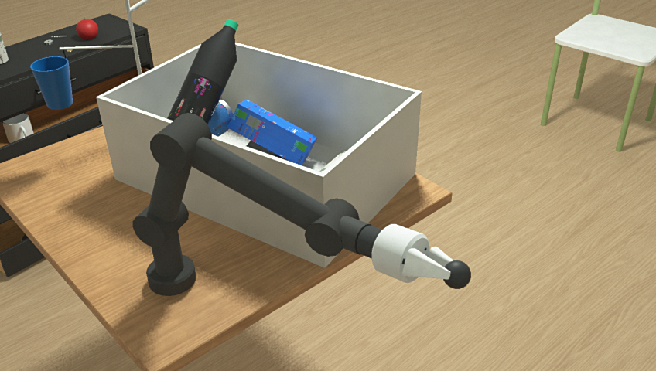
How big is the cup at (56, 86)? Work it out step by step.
Real span ≈ 12.3 cm
Edge pixels: (47, 57), (63, 107)
Apparent span = √((63 - 47)² + (107 - 57)²) = 52 px
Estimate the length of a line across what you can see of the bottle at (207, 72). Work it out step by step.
Real span ≈ 8.4 cm
Edge pixels: (191, 65), (226, 81)
Apparent span = √((226 - 191)² + (81 - 65)²) = 38 px
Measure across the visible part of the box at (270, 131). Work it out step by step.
Real span ≈ 20.2 cm
Edge pixels: (234, 112), (309, 152)
Apparent span = √((309 - 234)² + (152 - 112)²) = 85 px
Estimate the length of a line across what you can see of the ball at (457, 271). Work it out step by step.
Real span ≈ 4.1 cm
Edge pixels: (457, 260), (457, 288)
Apparent span = 288 - 260 = 28 px
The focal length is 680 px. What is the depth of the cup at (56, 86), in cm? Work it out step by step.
Distance from the camera = focal length · real span / apparent span = 680 · 12.3 / 52 = 160.8 cm
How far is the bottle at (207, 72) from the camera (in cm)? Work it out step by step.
Distance from the camera = focal length · real span / apparent span = 680 · 8.4 / 38 = 150.3 cm
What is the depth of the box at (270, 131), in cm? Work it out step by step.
Distance from the camera = focal length · real span / apparent span = 680 · 20.2 / 85 = 161.6 cm
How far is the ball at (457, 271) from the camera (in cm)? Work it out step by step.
Distance from the camera = focal length · real span / apparent span = 680 · 4.1 / 28 = 99.6 cm
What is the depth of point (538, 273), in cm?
247.8
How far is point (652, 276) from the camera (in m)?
2.457
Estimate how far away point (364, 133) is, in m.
1.640
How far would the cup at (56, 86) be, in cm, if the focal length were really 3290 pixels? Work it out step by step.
Distance from the camera = focal length · real span / apparent span = 3290 · 12.3 / 52 = 778.2 cm
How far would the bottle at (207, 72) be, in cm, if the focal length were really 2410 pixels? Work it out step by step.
Distance from the camera = focal length · real span / apparent span = 2410 · 8.4 / 38 = 532.7 cm
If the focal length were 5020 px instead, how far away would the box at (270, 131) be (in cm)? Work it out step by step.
Distance from the camera = focal length · real span / apparent span = 5020 · 20.2 / 85 = 1193.0 cm
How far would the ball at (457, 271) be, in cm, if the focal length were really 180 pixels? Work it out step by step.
Distance from the camera = focal length · real span / apparent span = 180 · 4.1 / 28 = 26.4 cm
